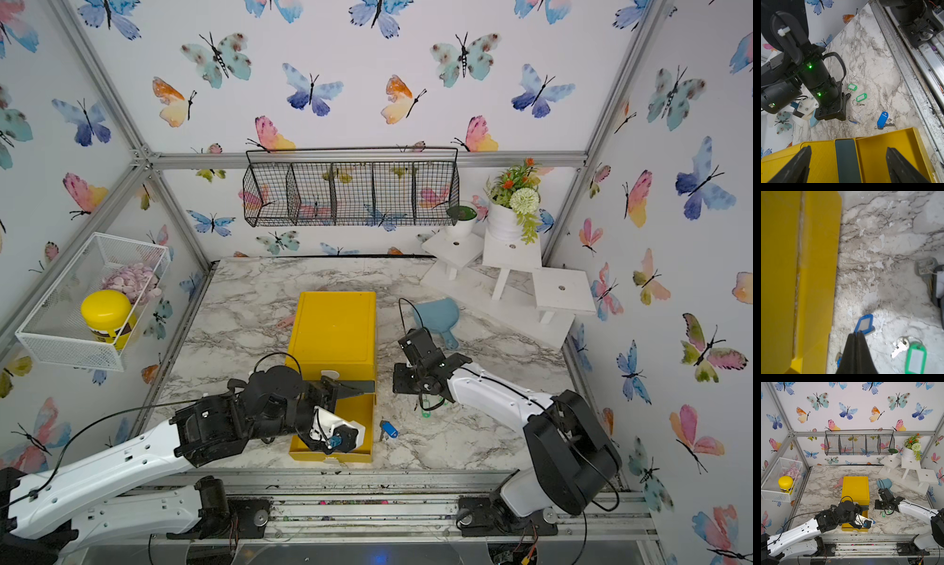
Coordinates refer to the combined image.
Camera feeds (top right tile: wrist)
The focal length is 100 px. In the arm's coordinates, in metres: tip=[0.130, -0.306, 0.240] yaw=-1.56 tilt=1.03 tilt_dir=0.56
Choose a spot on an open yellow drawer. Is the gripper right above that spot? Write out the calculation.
Open yellow drawer: pixel (889, 142)
Where the gripper would land: (907, 140)
Offset right in the picture: about -0.046 m
Offset up in the picture: about -0.008 m
Picture right, in the arm's axes = (cos(yaw), sin(yaw)) = (cos(-1.56), sin(-1.56)) = (0.011, -1.000)
Picture up, in the arm's axes = (-sin(yaw), cos(yaw)) = (1.000, 0.011)
Move = offset right * picture right + offset up * picture up = -0.046 * (0.011, -1.000) + (-0.008) * (1.000, 0.011) = (-0.009, 0.046) m
Goal = tip + move = (0.130, -0.306) + (-0.009, 0.046) = (0.121, -0.260) m
Distance to move = sqrt((-0.009)^2 + 0.046^2) = 0.047 m
Lined up (within 0.02 m)? 0.047 >= 0.02, so no
